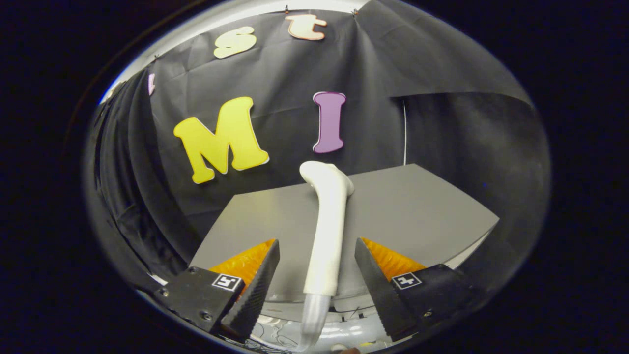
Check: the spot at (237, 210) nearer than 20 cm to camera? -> no
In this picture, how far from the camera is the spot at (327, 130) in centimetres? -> 62 cm
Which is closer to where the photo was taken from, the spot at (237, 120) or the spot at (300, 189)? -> the spot at (300, 189)
